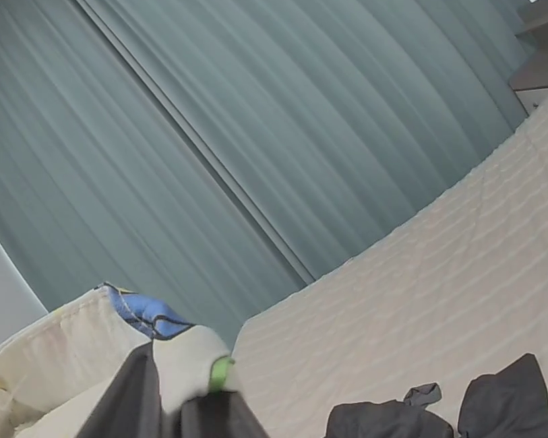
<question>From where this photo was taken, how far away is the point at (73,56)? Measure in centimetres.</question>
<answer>Close to 157.2cm.</answer>
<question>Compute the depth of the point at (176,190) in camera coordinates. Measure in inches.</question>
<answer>I'd estimate 69.2in.</answer>
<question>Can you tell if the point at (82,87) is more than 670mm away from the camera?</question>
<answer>Yep</answer>
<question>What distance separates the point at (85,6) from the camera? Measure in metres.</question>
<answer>Roughly 1.484m from the viewpoint.</answer>
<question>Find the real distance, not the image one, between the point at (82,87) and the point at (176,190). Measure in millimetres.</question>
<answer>Around 794mm.</answer>
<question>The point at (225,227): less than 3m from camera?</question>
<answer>Yep</answer>
